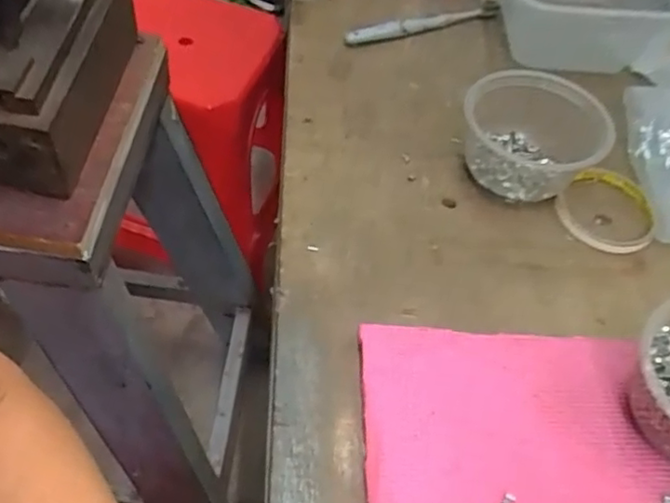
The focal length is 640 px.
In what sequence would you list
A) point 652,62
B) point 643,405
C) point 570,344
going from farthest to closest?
point 652,62
point 570,344
point 643,405

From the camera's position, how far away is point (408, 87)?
641 millimetres

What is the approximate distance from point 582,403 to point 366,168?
25.6 centimetres

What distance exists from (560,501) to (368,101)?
384 mm

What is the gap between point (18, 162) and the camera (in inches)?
20.35

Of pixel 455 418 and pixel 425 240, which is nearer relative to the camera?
pixel 455 418

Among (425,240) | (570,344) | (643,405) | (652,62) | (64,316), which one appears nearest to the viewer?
(643,405)

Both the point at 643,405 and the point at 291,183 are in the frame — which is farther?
the point at 291,183

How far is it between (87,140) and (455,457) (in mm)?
362

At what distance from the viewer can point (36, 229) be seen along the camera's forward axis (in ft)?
1.692

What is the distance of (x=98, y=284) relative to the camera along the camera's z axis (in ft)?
1.853

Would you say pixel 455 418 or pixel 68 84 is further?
pixel 68 84

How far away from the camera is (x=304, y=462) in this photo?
386 millimetres

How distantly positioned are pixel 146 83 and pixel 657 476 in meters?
0.556

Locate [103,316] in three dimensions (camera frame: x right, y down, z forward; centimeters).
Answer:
(-22.2, 6.2, 59.4)

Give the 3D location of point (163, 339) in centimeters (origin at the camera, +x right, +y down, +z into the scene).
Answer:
(-31.9, 16.4, 115.3)

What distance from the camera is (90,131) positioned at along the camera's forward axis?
499 mm

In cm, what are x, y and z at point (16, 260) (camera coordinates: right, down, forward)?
(-27.5, 0.8, 53.5)

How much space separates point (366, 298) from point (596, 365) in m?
0.166

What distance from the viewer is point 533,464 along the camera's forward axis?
395 mm

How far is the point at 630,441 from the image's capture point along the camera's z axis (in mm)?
416

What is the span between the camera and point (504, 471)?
1.278ft

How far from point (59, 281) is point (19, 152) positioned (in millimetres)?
117
